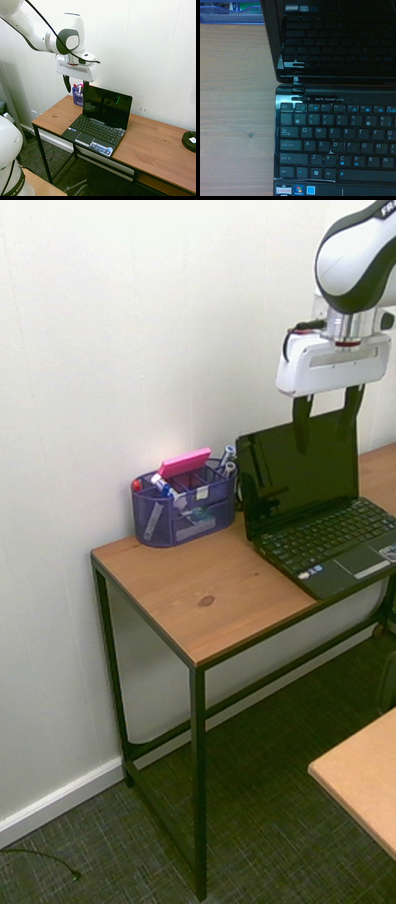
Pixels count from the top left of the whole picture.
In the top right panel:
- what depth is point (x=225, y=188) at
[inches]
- 14.4 in
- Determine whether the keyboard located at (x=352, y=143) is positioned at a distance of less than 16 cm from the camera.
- No
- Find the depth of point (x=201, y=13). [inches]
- 13.8 in
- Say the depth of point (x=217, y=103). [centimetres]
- 37.1 cm
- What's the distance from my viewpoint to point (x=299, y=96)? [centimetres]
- 34.0 cm
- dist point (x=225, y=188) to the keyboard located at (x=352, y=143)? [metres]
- 0.178 m
